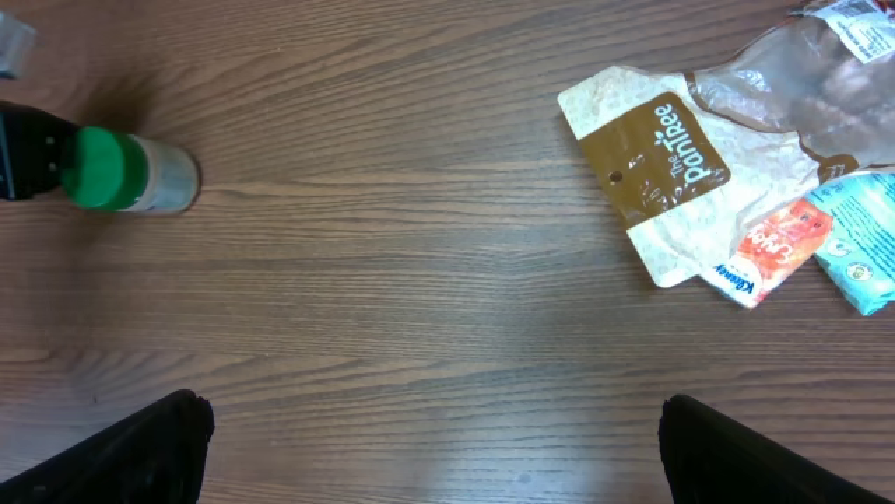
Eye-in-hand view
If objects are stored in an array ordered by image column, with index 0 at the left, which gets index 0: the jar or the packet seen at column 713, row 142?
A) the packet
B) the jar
B
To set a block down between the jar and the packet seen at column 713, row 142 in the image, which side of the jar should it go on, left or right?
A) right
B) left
A
